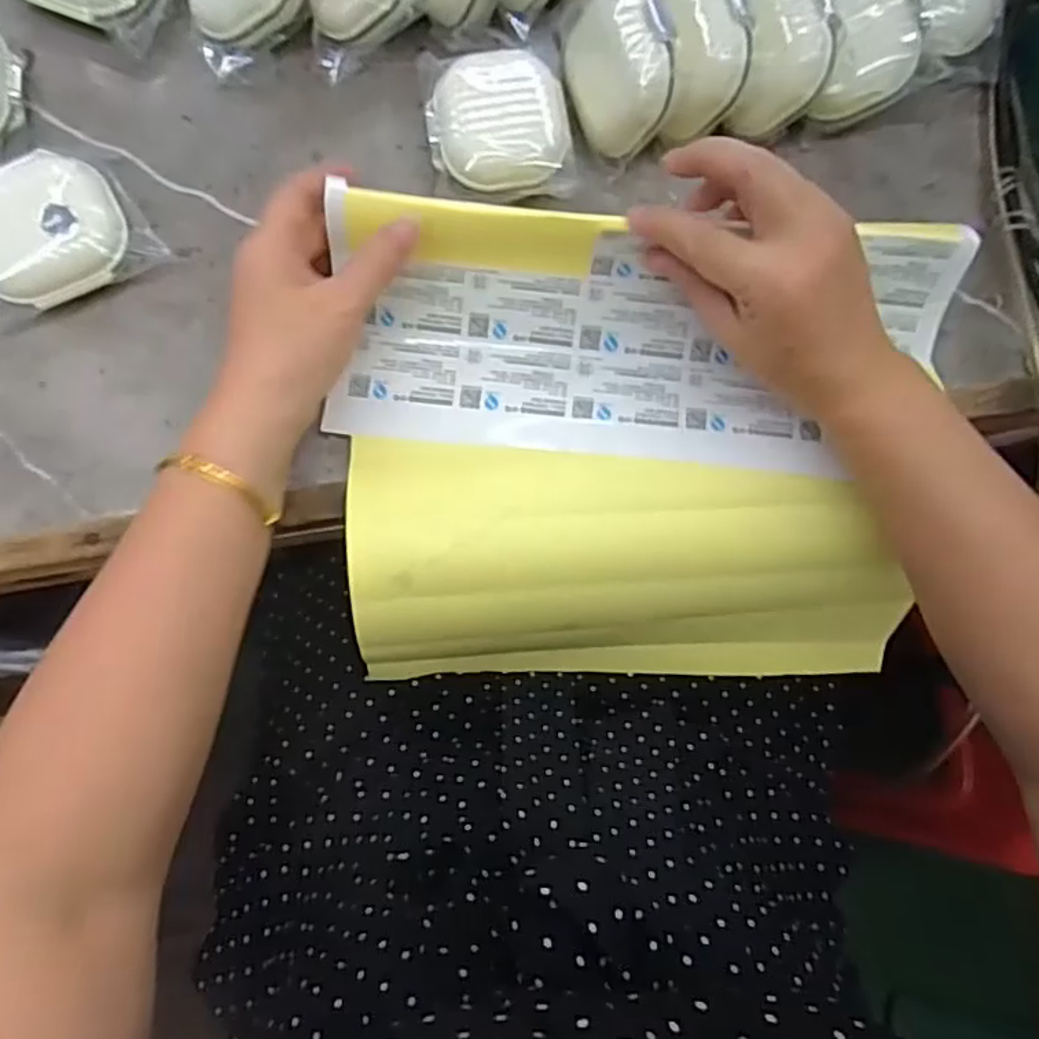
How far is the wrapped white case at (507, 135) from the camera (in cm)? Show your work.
Opposite edges: (499, 49), (499, 202)
Real size ~ 8.4 cm
Apparent size = 202 - 49 = 153 px
Focal length ~ 760 px
Depth = focal length * real size / apparent size = 760 * 8.4 / 153 = 41.7 cm
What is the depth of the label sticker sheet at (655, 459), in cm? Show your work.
Opposite edges: (330, 249), (977, 249)
Real size ~ 35.7 cm
Apparent size = 977 - 330 = 647 px
Depth = focal length * real size / apparent size = 760 * 35.7 / 647 = 41.9 cm
